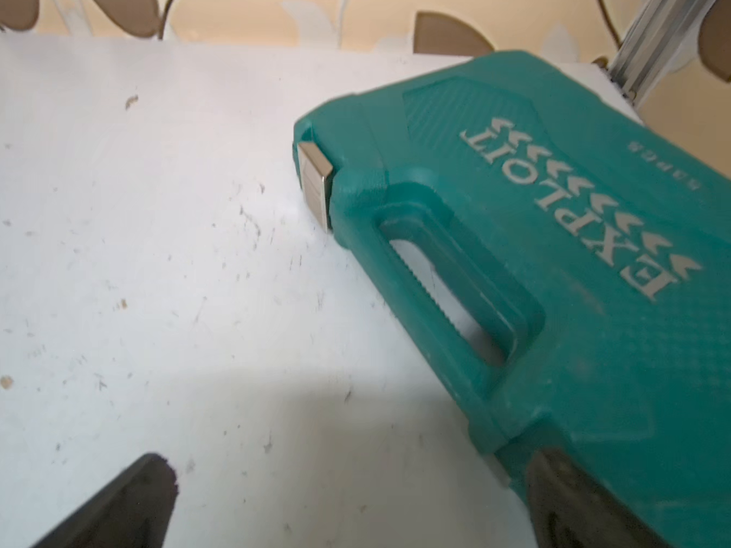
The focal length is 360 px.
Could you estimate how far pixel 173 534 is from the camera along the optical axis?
0.135 m

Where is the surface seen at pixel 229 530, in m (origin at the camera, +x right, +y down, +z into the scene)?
(-0.053, 0.092, 0.138)

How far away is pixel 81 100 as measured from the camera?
11.29 inches

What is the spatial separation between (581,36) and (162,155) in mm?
416

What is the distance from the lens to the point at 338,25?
1.178 ft

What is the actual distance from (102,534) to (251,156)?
0.235 metres

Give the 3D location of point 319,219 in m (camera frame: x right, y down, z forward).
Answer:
(-0.027, -0.029, 0.209)

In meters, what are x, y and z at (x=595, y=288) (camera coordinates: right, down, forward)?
(0.092, 0.006, 0.154)

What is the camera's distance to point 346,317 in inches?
7.68

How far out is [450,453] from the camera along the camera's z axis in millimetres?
163

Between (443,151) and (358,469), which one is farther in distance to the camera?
(443,151)

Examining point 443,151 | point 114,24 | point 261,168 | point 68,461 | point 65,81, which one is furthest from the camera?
point 114,24

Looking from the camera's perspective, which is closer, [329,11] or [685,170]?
[685,170]

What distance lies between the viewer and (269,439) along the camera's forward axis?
157mm

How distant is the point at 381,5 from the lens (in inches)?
13.78

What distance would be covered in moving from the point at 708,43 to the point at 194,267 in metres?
0.472

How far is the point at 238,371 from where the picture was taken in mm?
172

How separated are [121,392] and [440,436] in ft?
0.481

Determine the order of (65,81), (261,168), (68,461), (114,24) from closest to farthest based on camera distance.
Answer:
(68,461) < (261,168) < (65,81) < (114,24)

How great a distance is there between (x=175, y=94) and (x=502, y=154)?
0.897 feet

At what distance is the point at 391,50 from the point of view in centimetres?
38.0

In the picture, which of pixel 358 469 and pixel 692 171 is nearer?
pixel 358 469

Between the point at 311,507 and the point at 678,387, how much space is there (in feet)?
0.455
